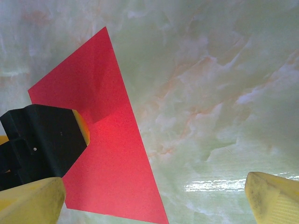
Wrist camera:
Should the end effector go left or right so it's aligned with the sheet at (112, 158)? left
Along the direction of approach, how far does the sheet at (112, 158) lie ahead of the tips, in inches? 3.6
